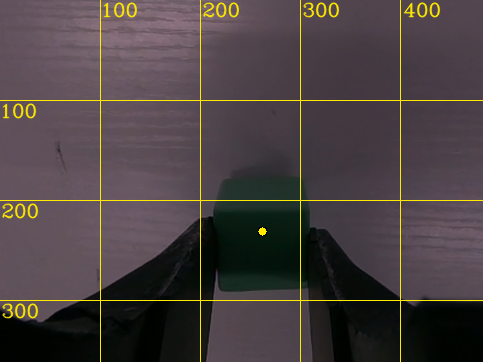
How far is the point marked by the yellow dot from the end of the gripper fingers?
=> 0.8 cm
